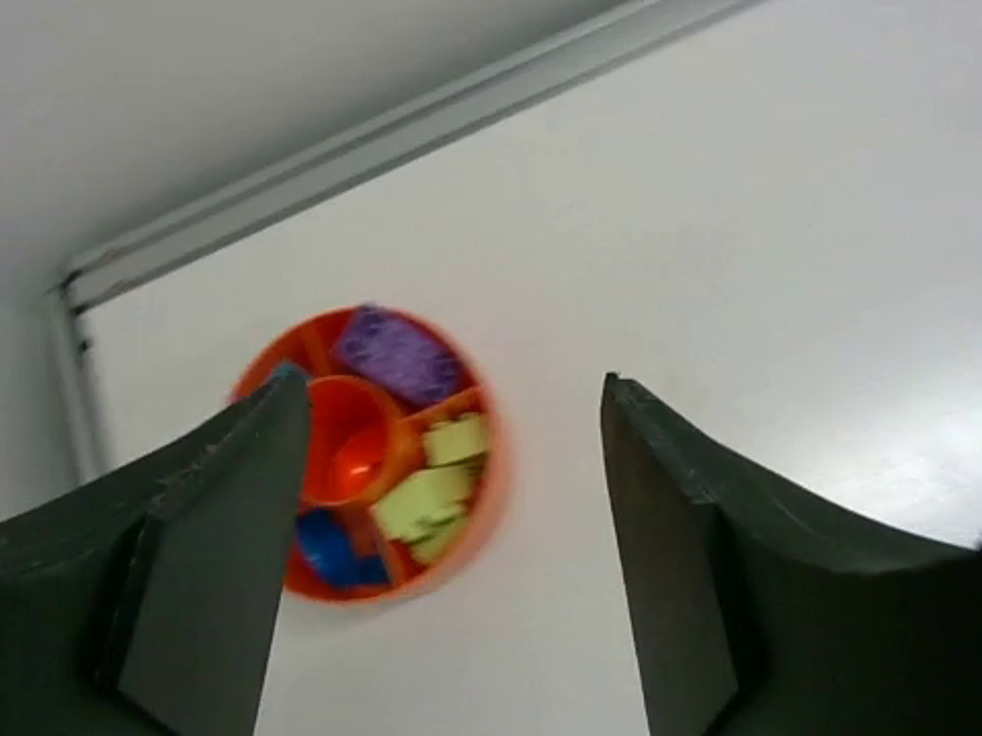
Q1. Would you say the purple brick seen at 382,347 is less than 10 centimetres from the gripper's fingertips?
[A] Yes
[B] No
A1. B

